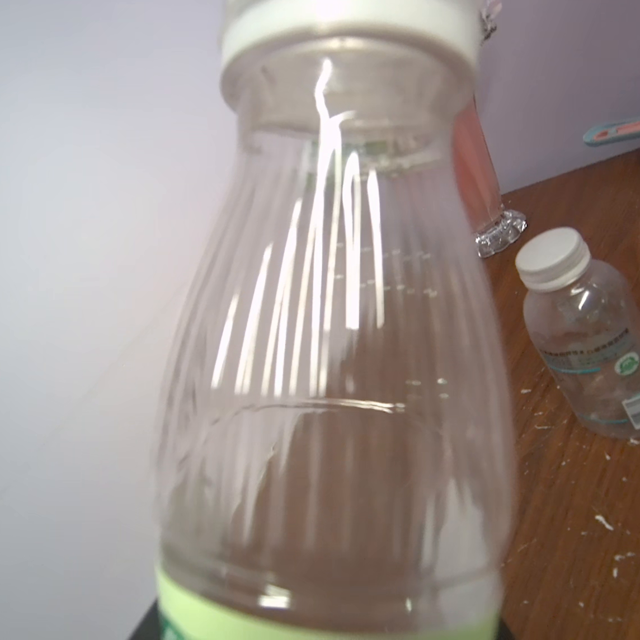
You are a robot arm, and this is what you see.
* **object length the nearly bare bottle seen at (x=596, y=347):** 17.3 cm
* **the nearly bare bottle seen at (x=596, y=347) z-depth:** 25.7 cm
